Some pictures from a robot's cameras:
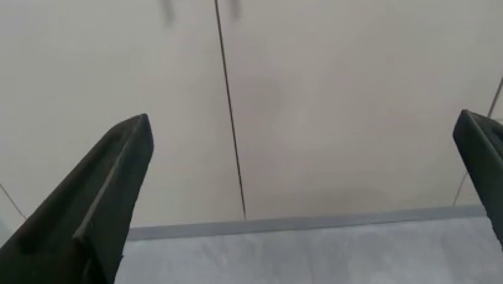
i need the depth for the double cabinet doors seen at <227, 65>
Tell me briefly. Roughly 568 mm.
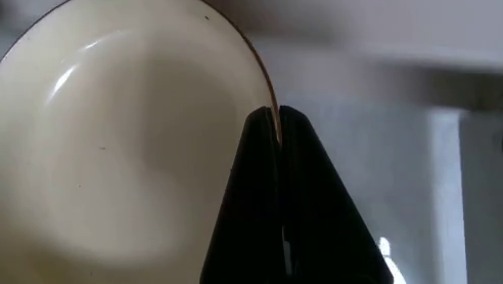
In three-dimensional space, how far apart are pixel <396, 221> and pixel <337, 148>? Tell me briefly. About 159 mm.
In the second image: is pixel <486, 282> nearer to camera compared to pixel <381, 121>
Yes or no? yes
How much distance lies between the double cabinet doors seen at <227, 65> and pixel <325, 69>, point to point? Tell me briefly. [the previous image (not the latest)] Just about 137 mm.
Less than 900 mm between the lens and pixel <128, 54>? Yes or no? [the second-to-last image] yes
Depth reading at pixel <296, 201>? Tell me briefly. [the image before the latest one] Around 777 mm.
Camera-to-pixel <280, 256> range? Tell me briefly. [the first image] The depth is 819 mm.
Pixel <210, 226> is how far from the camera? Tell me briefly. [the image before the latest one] Pixel <210, 226> sits about 839 mm away.
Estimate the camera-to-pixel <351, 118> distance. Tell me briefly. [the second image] 557 mm from the camera.
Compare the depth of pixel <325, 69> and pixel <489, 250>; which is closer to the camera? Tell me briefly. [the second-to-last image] Pixel <325, 69> is the nearer one.
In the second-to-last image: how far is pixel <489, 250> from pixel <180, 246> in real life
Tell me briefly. 635 mm
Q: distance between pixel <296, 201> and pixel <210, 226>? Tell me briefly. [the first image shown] It's about 190 mm.
